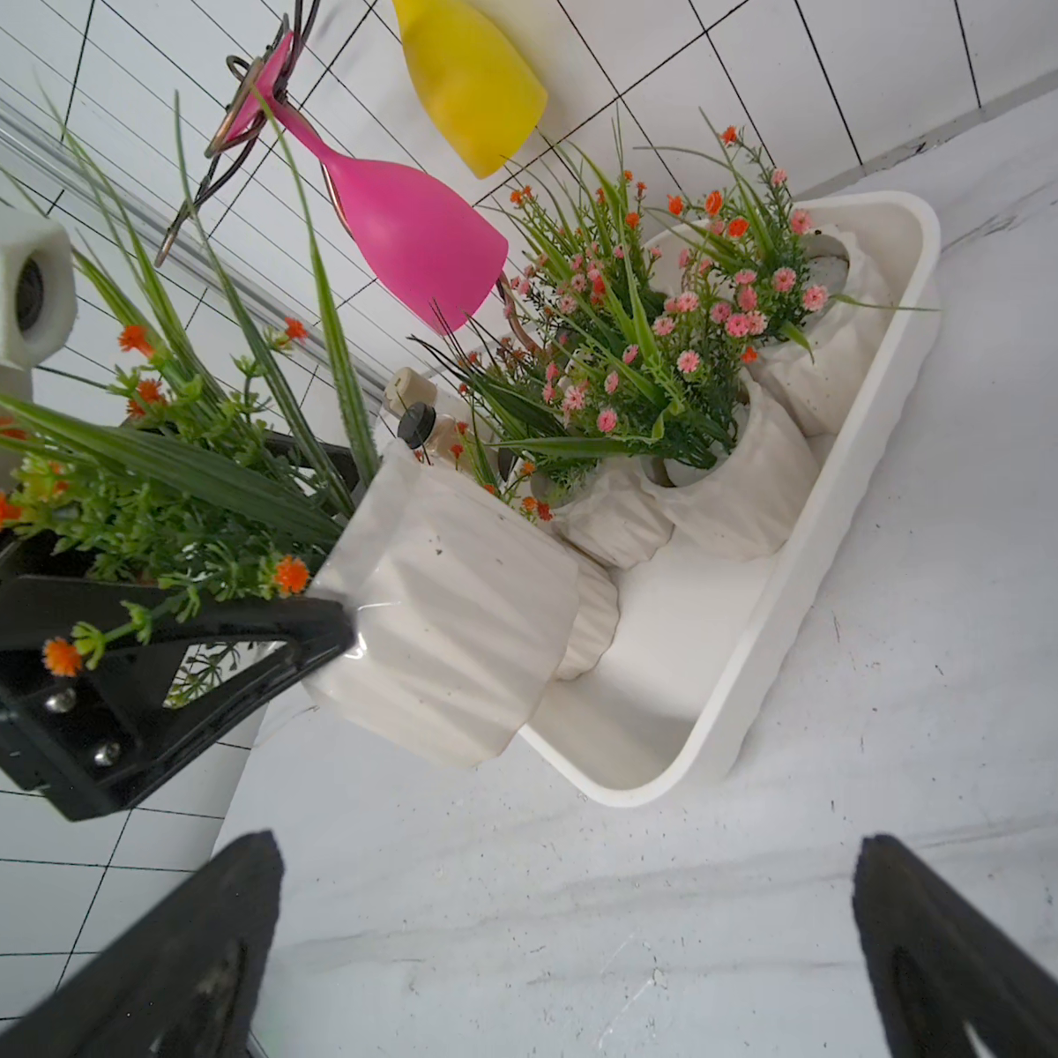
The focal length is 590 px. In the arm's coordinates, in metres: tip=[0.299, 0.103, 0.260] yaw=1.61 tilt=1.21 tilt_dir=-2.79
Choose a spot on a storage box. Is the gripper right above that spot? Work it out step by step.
Storage box: pixel (693, 660)
Where the gripper would land: (939, 951)
Offset right in the picture ≈ -0.094 m
Offset up in the picture ≈ 0.147 m
Picture right, in the arm's axes = (cos(yaw), sin(yaw)) = (cos(1.61), sin(1.61)) = (-0.039, 0.999)
Picture up, in the arm's axes = (-sin(yaw), cos(yaw)) = (-0.999, -0.039)
Move = offset right * picture right + offset up * picture up = -0.094 * (-0.039, 0.999) + 0.147 * (-0.999, -0.039) = (-0.143, -0.100) m
Goal = tip + move = (0.299, 0.103) + (-0.143, -0.100) = (0.156, 0.003) m
Length of the move = sqrt((-0.143)^2 + (-0.100)^2) = 0.174 m
Lined up (within 0.02 m)? 0.174 >= 0.02, so no
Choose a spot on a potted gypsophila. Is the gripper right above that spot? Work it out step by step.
Potted gypsophila: pixel (448, 633)
Where the gripper would land: (939, 951)
Offset right in the picture ≈ -0.069 m
Offset up in the picture ≈ 0.070 m
Picture right, in the arm's axes = (cos(yaw), sin(yaw)) = (cos(1.61), sin(1.61)) = (-0.039, 0.999)
Picture up, in the arm's axes = (-sin(yaw), cos(yaw)) = (-0.999, -0.039)
Move = offset right * picture right + offset up * picture up = -0.069 * (-0.039, 0.999) + 0.070 * (-0.999, -0.039) = (-0.067, -0.072) m
Goal = tip + move = (0.299, 0.103) + (-0.067, -0.072) = (0.232, 0.031) m
Length of the move = sqrt((-0.067)^2 + (-0.072)^2) = 0.098 m
Lined up (within 0.02 m)? 0.098 >= 0.02, so no
